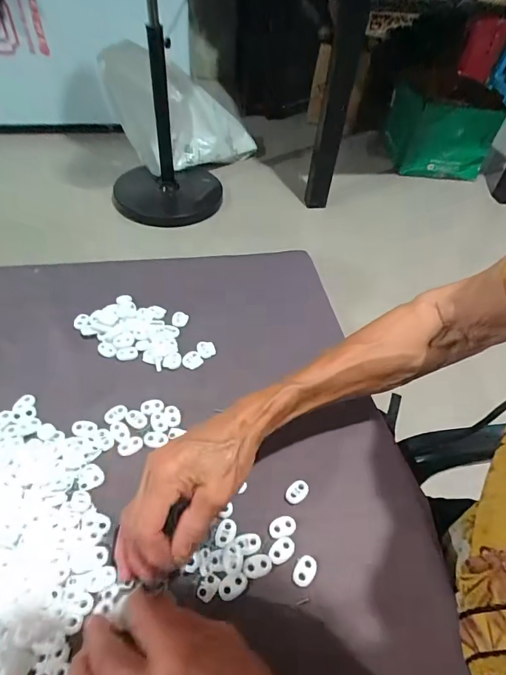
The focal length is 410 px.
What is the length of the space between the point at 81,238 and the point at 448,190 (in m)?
1.642

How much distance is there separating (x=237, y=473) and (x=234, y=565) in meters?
0.084

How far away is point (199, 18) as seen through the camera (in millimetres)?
1728

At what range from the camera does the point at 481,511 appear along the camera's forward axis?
0.308m

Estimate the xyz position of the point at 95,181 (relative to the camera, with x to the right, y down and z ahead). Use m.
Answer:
(-0.613, -0.605, 1.595)

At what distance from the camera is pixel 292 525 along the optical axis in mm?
340

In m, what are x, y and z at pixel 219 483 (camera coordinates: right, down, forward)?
(-0.023, 0.099, 0.278)

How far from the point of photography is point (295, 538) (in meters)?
0.335

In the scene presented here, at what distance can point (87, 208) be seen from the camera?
1704mm

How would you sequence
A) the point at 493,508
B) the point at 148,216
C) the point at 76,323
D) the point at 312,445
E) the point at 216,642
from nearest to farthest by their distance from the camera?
the point at 216,642, the point at 493,508, the point at 312,445, the point at 76,323, the point at 148,216

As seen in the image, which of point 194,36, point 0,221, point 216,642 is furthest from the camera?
point 194,36

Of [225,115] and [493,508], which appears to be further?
[225,115]

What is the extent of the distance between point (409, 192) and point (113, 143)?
1.234m

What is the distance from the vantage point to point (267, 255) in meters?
0.581

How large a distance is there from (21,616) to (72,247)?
1794 mm

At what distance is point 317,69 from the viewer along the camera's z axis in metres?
1.926

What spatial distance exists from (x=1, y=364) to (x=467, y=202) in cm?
197.1

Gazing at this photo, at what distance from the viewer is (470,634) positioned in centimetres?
27.6

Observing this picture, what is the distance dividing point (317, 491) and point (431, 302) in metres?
0.194

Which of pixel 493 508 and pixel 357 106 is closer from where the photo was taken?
pixel 493 508

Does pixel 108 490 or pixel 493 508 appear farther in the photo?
pixel 108 490

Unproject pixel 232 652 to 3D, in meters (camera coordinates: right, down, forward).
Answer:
(-0.012, 0.184, 0.240)

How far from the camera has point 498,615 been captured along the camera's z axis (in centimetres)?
27.0
